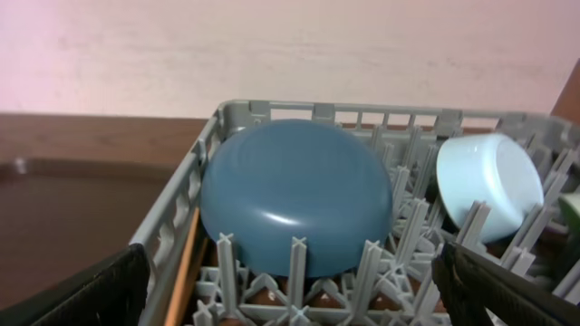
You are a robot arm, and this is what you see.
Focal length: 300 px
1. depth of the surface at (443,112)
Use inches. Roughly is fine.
The surface at (443,112) lies at roughly 17 inches from the camera.
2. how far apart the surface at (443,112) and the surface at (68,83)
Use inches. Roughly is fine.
The distance from the surface at (443,112) to the surface at (68,83) is 27 inches.
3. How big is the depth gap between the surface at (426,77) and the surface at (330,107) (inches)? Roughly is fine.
Along the optical axis, the surface at (426,77) is offset behind the surface at (330,107) by 5 inches.
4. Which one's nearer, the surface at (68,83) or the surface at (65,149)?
Weighing the surface at (68,83) against the surface at (65,149) for camera distance, the nearer is the surface at (65,149).
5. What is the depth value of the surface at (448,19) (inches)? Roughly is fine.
The estimated depth of the surface at (448,19) from the camera is 20 inches.
